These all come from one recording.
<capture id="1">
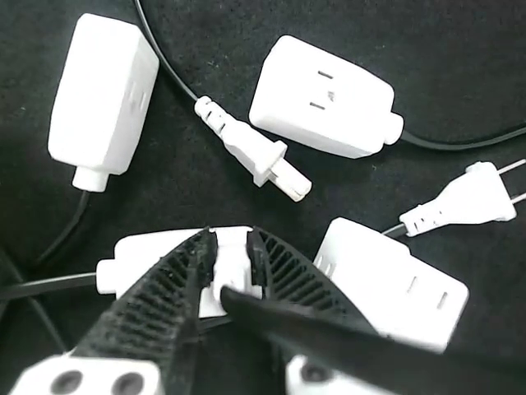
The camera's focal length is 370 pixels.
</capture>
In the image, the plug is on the left.
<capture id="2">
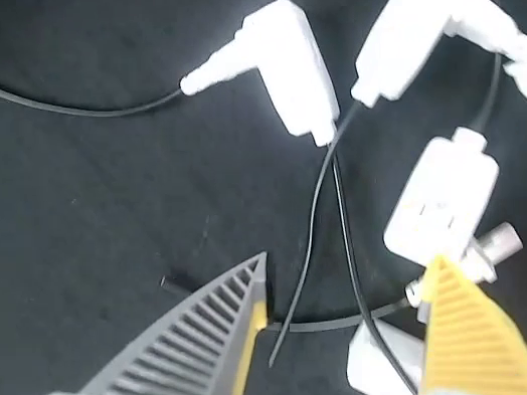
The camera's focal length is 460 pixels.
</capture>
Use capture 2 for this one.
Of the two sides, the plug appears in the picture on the right.
